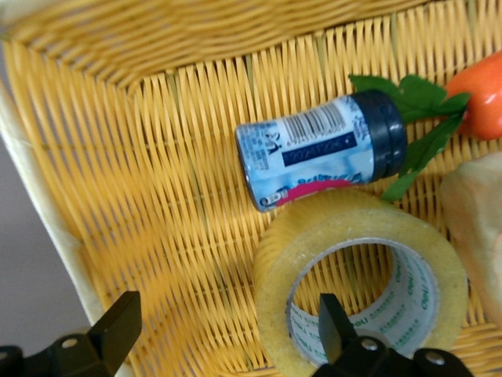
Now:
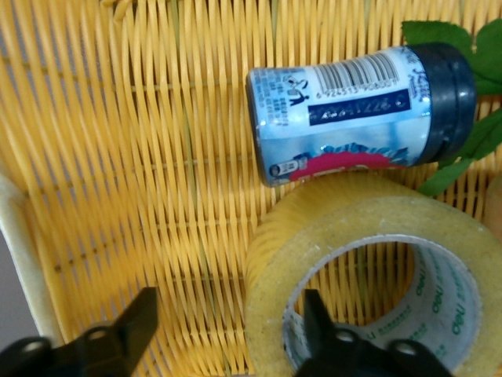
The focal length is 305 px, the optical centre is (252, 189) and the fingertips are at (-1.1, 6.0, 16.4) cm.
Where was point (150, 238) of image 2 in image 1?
[173, 262]
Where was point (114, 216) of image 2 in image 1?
[144, 248]
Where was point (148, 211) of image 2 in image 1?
[169, 241]
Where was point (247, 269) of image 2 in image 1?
[254, 278]
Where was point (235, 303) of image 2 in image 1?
[249, 307]
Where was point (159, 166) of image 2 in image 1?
[174, 203]
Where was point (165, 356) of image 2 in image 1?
[196, 359]
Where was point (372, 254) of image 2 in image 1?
[357, 252]
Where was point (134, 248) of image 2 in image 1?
[161, 272]
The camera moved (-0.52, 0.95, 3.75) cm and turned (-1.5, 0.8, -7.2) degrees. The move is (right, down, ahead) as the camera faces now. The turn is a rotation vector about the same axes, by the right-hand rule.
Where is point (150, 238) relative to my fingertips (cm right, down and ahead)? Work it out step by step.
Match in image 1: (173, 262)
Lens distortion: small
Without the rotation = (173, 262) rotated by (1.5, -0.8, 7.2) degrees = (161, 243)
Shift in x = 161 - 150 = 11 px
Pixels from centre = 161 - 252 = -91 px
Depth = (focal length * move right - pixels from centre * move ahead) / shift = (305 * (-0.52) - (-91) * 3.75) / 11 = (-158.6 - (-341.25)) / 11 = 182.65 / 11 = 16.6 cm
Right of the camera = (x - centre x) * depth / focal length = (150 - 252) * 16.6 / 305 = -5.6 cm
Down from the camera = (y - centre y) * depth / focal length = (238 - 189) * 16.6 / 305 = 2.7 cm
Offset = (right, down, depth) - fingertips = (-5.6, 2.7, 16.6) - (-1.1, 6.0, 16.4) = (-4.5, -3.3, 0.2) cm
Between the fingers? no
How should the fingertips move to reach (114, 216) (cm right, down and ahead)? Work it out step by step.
Match in image 1: (144, 248)
Lens distortion: small
Without the rotation = (144, 248) rotated by (1.5, -0.8, 7.2) degrees = (134, 226)
Shift in x = 134 - 114 = 20 px
Pixels from centre = 134 - 252 = -118 px
Depth = (focal length * move right - pixels from centre * move ahead) / shift = (305 * (-0.52) - (-118) * 3.75) / 20 = (-158.6 - (-442.5)) / 20 = 283.9 / 20 = 14.2 cm
Right of the camera = (x - centre x) * depth / focal length = (114 - 252) * 14.2 / 305 = -6.4 cm
Down from the camera = (y - centre y) * depth / focal length = (216 - 189) * 14.2 / 305 = 1.3 cm
Offset = (right, down, depth) - fingertips = (-6.4, 1.3, 14.2) - (-1.1, 6.0, 16.4) = (-5.3, -4.7, -2.2) cm
Between the fingers? no
